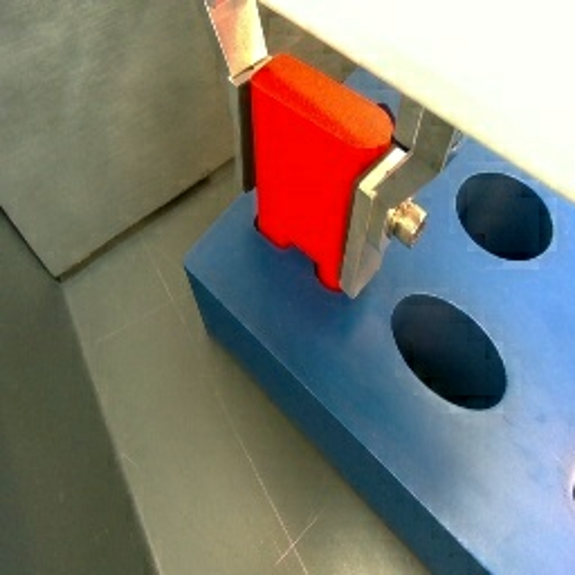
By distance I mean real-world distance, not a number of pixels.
Input: Tell me how far it is between the point at (x=102, y=304) and the point at (x=430, y=396). Round it.
Output: Approx. 19 cm
Input: Tell me the distance from the viewpoint to the point at (x=407, y=335). Round it.
Output: Approx. 17 cm
Input: Please report the distance between the lens and the point at (x=430, y=396). Round it.
Output: Approx. 13 cm
Input: What's the depth to the point at (x=333, y=416)? Round it.
Output: Approx. 13 cm
Input: Which is nearest the camera out of the point at (x=432, y=201) and the point at (x=102, y=304)?
Output: The point at (x=432, y=201)
Input: Range to the point at (x=531, y=308)? Round it.
Output: Approx. 14 cm
Input: How far into the scene is the point at (x=427, y=64), counting from the camera? Round it.
Output: Approx. 7 cm
